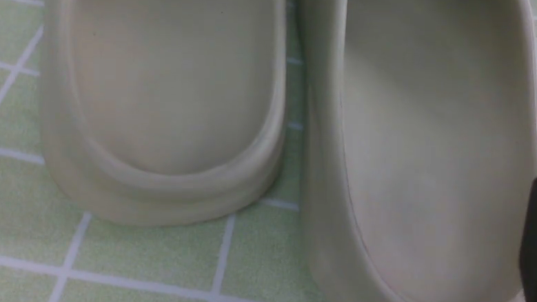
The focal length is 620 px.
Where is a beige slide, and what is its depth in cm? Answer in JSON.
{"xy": [164, 59], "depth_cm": 24.7}
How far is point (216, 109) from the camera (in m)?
0.233
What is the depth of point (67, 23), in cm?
21.6
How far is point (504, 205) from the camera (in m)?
0.227
